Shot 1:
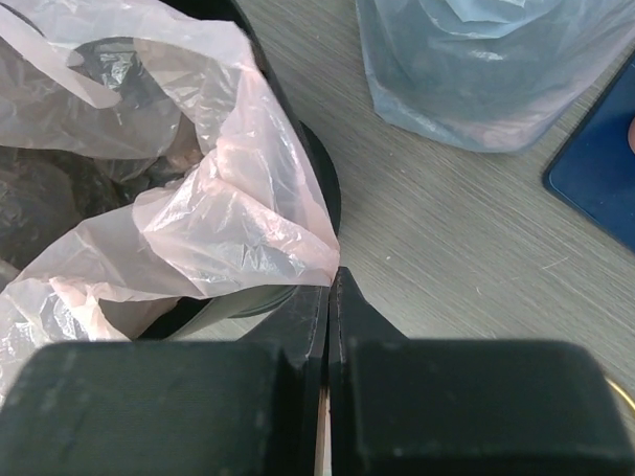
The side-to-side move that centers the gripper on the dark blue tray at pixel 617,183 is 281 millimeters right.
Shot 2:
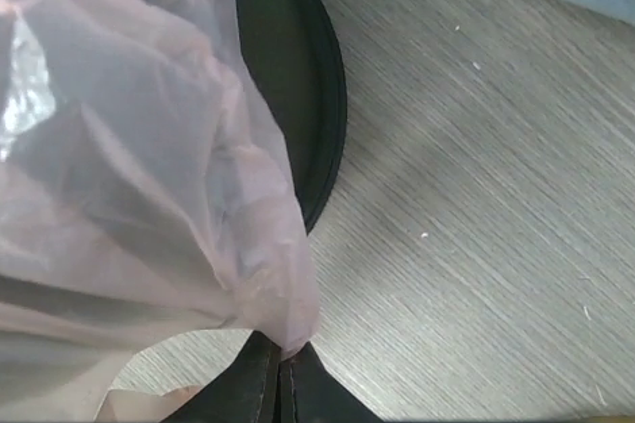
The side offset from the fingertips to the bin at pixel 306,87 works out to 12 millimeters right.
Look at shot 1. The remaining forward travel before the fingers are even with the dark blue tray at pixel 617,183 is 209 millimeters.
